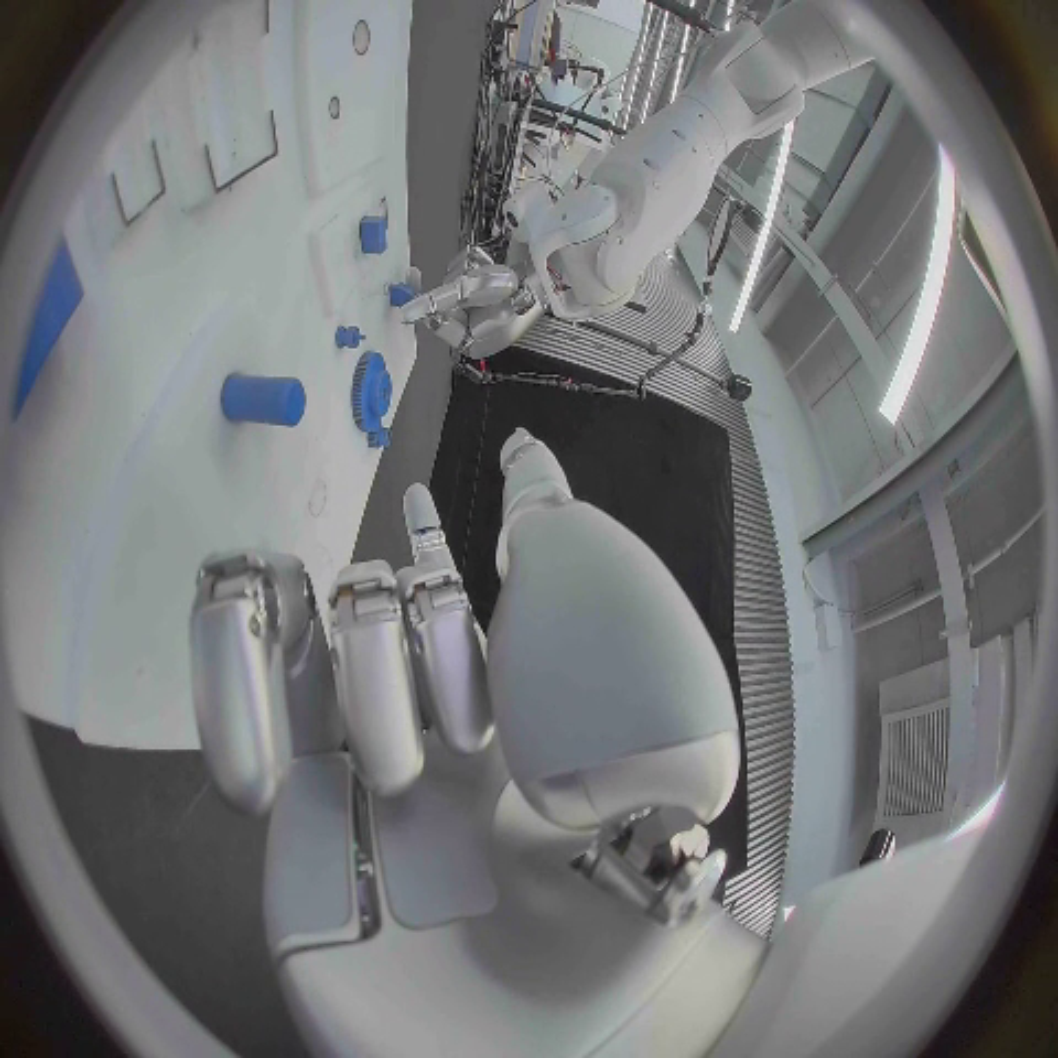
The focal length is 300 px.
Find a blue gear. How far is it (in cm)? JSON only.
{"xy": [373, 386], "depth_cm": 23.7}
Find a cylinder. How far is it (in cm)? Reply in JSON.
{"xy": [270, 406], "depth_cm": 8.6}
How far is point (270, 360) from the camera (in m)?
0.118
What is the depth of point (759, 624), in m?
1.107
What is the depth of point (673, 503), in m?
1.100
